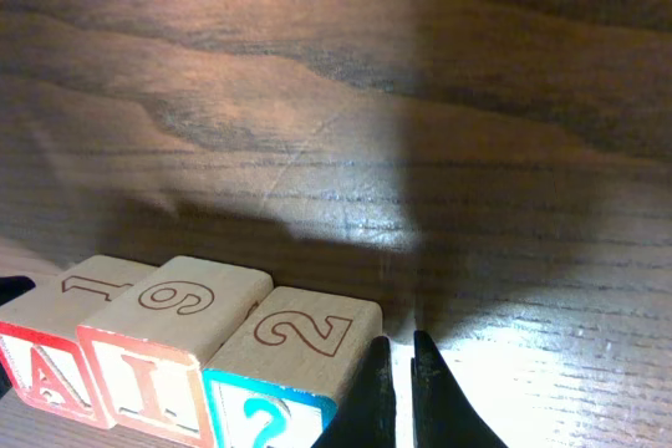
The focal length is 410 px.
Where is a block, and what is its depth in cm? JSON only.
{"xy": [40, 354], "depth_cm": 9.2}
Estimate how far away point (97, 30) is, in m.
0.090
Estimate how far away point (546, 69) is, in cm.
7.0
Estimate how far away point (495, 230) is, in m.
0.084
